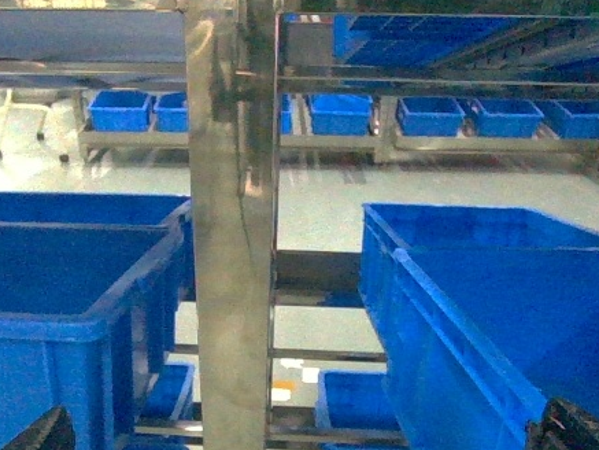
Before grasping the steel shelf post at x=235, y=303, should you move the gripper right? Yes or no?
No.
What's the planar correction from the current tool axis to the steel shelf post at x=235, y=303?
Move 1.9 centimeters left and 7.2 centimeters down.
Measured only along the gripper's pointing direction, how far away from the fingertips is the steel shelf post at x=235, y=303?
Something like 16.5 centimeters.
